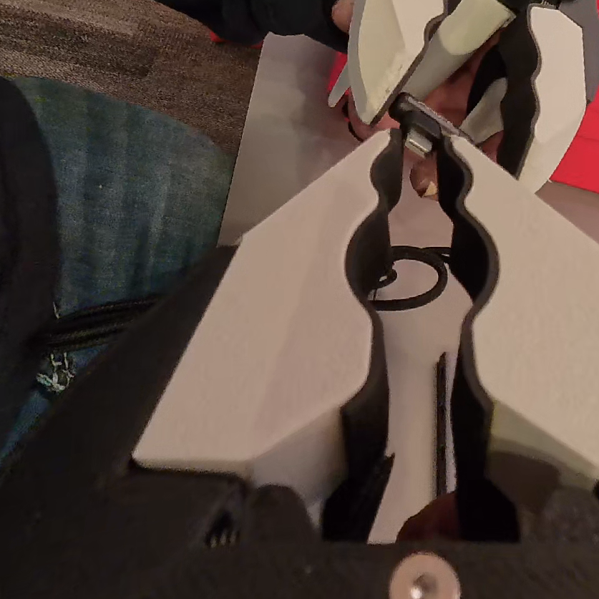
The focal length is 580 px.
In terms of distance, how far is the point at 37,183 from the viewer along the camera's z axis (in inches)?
13.39

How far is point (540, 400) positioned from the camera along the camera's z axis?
0.069 m

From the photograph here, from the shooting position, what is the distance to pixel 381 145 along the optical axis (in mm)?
118

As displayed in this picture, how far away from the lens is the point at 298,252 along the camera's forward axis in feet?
0.314

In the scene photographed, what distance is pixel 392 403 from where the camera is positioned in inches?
11.70

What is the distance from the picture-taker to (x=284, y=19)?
30.6 centimetres

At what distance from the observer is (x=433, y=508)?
0.851ft

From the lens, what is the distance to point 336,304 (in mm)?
86
